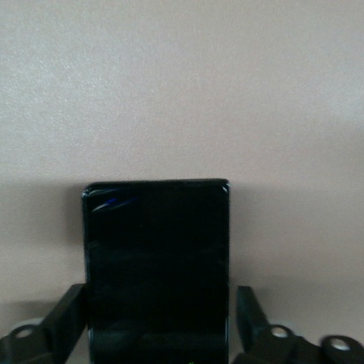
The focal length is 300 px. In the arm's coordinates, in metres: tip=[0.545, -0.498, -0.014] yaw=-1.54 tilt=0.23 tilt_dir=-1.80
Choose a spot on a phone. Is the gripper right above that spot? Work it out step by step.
Phone: pixel (156, 265)
Where the gripper would land: (161, 296)
Error right in the image ~ -0.007 m
Error up in the image ~ 0.033 m
Image right, in the arm's axes = (cos(yaw), sin(yaw)) = (cos(-1.54), sin(-1.54)) = (0.031, -1.000)
Image up, in the arm's axes = (-sin(yaw), cos(yaw)) = (1.000, 0.031)
Move = error right * image right + error up * image up = -0.007 * (0.031, -1.000) + 0.033 * (1.000, 0.031) = (0.033, 0.008) m
Goal = tip + move = (0.545, -0.498) + (0.033, 0.008) = (0.578, -0.490) m
Length of the move = sqrt(0.033**2 + 0.008**2) = 0.034 m
Lined up (within 0.02 m)? 0.034 >= 0.02, so no
